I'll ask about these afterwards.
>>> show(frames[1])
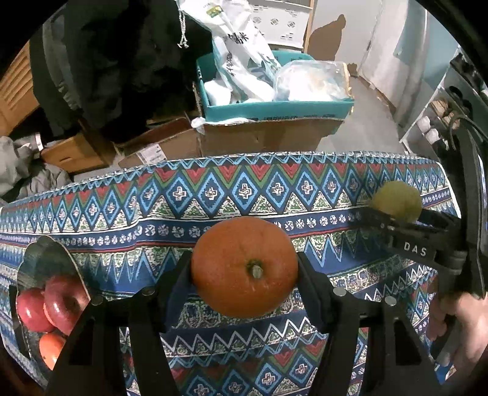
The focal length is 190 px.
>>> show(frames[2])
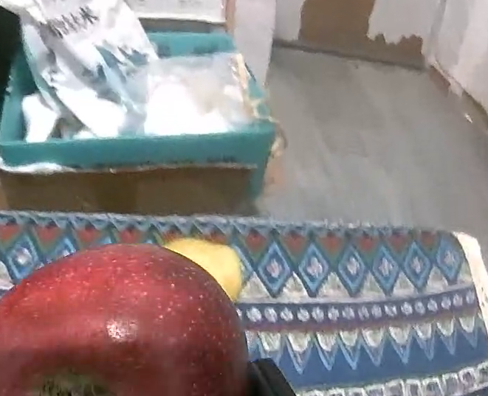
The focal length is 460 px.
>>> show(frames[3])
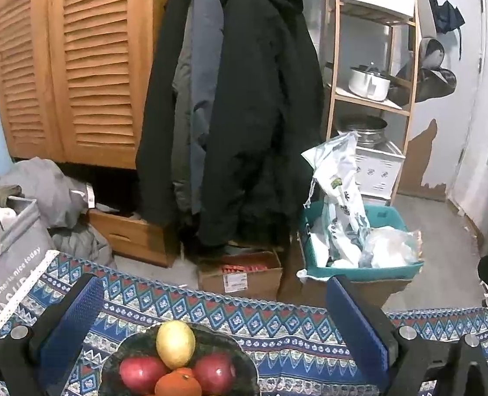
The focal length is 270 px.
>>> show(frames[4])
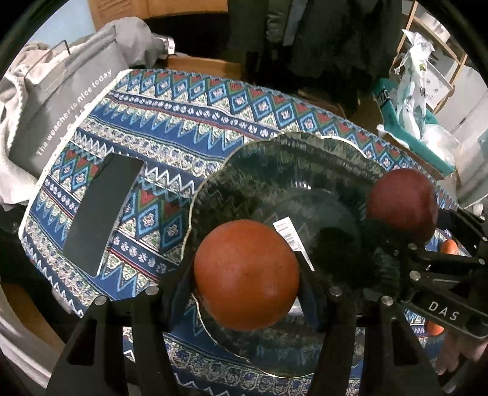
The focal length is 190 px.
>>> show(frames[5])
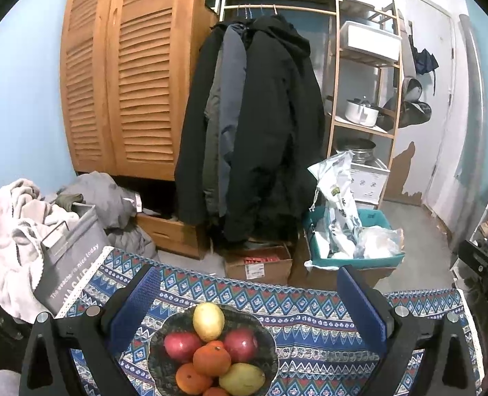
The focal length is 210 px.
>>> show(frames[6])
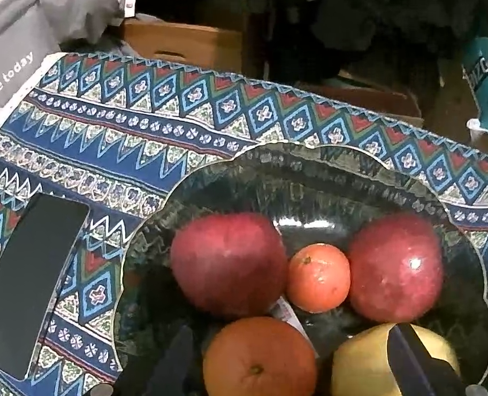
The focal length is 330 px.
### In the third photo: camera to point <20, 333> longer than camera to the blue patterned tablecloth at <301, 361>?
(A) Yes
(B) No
B

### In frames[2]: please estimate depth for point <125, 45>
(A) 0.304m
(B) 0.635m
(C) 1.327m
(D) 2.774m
B

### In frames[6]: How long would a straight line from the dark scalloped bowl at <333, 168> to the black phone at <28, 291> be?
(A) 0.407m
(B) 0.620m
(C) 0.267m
C

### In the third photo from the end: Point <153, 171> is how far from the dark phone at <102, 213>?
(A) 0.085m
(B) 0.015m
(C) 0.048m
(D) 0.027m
A

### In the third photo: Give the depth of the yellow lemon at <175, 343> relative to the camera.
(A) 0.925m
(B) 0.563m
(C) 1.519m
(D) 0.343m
D

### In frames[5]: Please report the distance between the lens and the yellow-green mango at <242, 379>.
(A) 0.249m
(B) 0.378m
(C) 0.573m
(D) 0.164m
A

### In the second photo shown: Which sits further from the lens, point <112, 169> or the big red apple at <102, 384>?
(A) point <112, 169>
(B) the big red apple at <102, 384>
A

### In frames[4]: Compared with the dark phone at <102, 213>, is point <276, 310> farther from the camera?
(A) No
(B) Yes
A

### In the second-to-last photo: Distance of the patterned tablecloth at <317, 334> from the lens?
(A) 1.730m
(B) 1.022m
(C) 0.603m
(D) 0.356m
D

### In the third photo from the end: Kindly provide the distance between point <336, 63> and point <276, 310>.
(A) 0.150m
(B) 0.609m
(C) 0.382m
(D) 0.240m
B

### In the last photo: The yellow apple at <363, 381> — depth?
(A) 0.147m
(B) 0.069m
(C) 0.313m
A

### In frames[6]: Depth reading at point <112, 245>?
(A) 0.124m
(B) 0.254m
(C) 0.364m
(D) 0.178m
B

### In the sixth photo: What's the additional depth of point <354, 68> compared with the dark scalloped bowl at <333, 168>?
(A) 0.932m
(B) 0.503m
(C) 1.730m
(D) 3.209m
B

